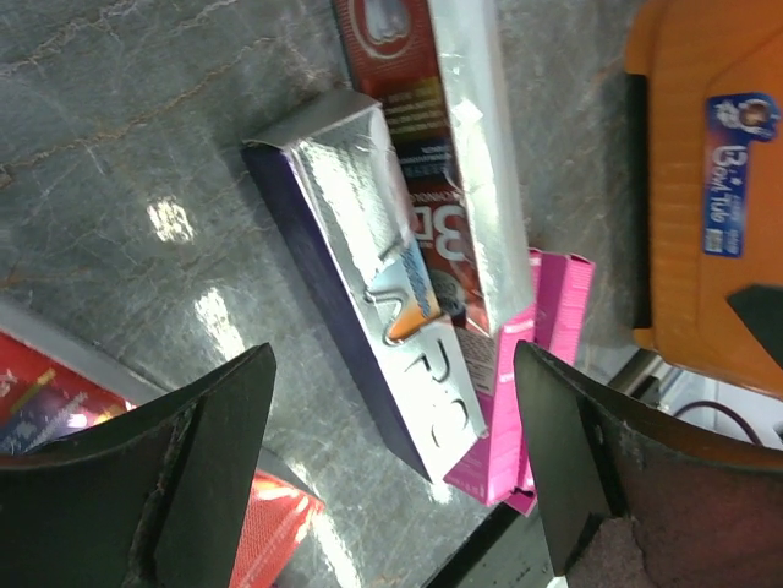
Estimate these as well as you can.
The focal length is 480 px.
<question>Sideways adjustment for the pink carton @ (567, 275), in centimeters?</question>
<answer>right: 11.0 centimeters</answer>
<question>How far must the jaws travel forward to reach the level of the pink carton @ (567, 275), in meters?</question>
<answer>approximately 0.125 meters</answer>
